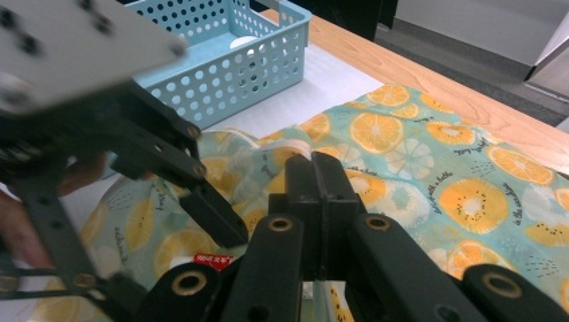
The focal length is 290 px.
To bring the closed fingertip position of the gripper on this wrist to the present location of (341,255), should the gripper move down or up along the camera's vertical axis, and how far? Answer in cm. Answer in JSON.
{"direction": "down", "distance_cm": 2.0}

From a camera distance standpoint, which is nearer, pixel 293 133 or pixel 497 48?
pixel 293 133

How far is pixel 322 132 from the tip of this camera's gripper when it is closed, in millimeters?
192

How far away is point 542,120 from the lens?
120.4cm

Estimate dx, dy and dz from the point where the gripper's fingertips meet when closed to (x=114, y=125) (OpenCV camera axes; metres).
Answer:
(-0.088, -0.023, 0.023)

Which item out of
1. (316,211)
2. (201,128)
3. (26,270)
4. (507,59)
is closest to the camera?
(316,211)

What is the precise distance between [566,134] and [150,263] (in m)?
0.439

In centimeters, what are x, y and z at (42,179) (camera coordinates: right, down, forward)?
(-9.5, 0.7, 11.4)

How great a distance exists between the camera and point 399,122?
291 mm

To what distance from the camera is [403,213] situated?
9.39 inches

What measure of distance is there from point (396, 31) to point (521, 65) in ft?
2.243

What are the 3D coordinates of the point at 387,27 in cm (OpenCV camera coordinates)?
(64.0, -82.6, 180.2)

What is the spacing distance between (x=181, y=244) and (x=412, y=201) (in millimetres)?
193

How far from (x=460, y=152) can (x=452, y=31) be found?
1611 millimetres

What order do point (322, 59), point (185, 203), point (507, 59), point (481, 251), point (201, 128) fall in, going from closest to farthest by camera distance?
point (185, 203), point (481, 251), point (201, 128), point (322, 59), point (507, 59)

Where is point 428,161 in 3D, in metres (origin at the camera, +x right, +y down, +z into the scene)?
(0.133, 0.001, 0.267)

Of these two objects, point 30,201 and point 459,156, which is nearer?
point 30,201

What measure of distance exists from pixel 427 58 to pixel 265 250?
1773 mm

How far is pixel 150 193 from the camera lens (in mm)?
242

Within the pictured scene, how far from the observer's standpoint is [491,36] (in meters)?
1.389

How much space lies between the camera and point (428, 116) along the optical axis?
309mm

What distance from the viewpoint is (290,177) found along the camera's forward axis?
9.4 cm

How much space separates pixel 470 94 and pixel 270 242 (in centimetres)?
40.8

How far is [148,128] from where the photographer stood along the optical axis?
0.155 m

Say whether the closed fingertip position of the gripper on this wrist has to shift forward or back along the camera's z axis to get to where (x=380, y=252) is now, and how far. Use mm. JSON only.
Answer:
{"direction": "back", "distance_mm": 51}

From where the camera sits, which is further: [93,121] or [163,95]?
[163,95]

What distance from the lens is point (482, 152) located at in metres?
0.258
